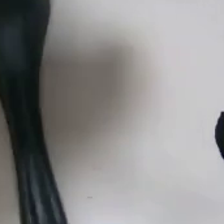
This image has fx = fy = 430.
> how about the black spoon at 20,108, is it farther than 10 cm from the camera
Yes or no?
yes
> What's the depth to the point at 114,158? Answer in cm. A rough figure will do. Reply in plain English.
The point at 114,158 lies at roughly 23 cm from the camera.
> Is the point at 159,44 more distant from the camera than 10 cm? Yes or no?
yes
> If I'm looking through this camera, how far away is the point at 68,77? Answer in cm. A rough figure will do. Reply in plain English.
Along the camera's viewing axis, the point at 68,77 is 23 cm out.
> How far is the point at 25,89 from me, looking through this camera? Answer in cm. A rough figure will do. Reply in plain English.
Relative to the camera, the point at 25,89 sits at a depth of 21 cm.
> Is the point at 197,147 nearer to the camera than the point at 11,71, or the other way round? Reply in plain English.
Out of the point at 11,71 and the point at 197,147, closest to the camera is the point at 11,71.
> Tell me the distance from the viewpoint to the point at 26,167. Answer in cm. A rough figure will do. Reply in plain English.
The camera sees the point at 26,167 at a depth of 21 cm.
